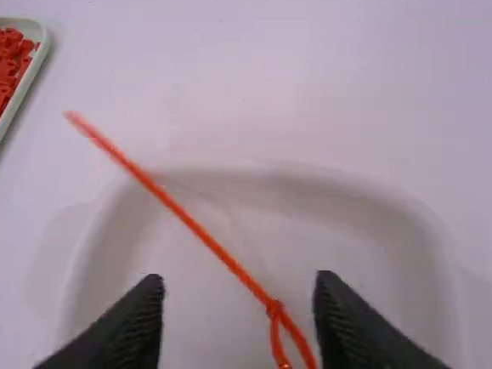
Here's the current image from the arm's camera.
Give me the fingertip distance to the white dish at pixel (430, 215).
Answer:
about 16.1 cm
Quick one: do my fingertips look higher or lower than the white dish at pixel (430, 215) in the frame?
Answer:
lower
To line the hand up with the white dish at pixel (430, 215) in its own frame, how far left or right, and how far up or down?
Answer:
right by 11.7 cm, then down by 4.3 cm
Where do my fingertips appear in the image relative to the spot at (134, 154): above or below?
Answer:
below
